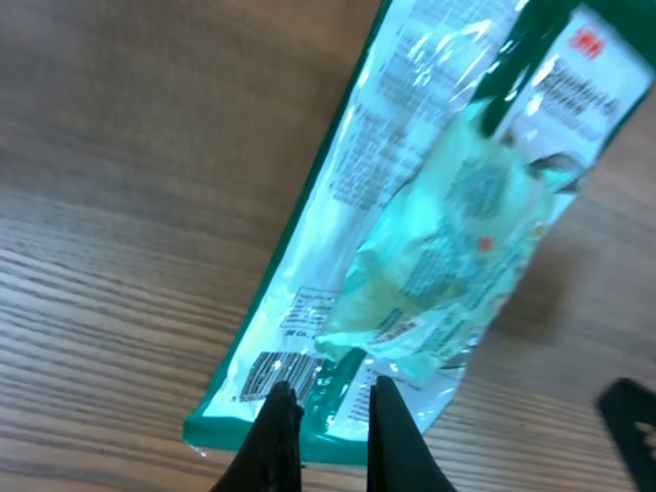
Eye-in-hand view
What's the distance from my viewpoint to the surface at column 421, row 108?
Roughly 18.7 centimeters.
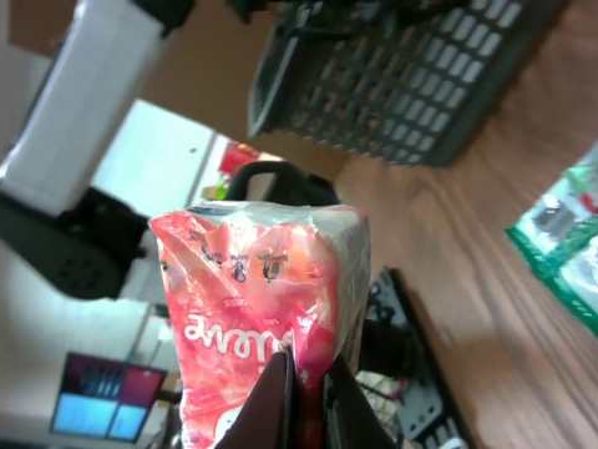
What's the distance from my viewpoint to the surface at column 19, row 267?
Roughly 298.1 centimeters.
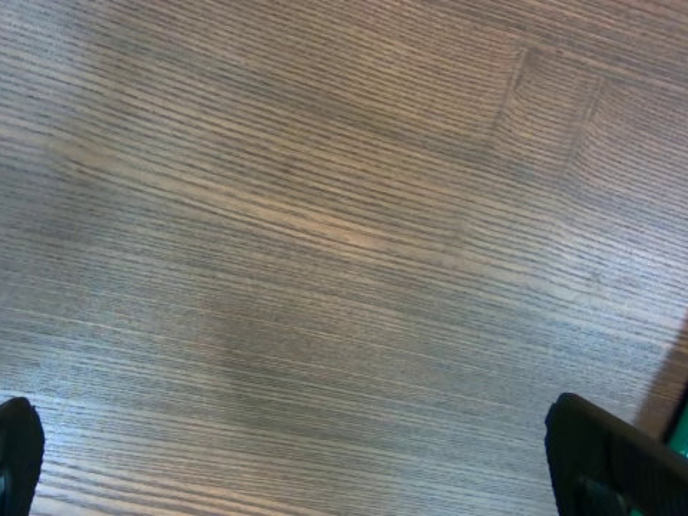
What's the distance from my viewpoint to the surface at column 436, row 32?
Roughly 18.4 centimeters.
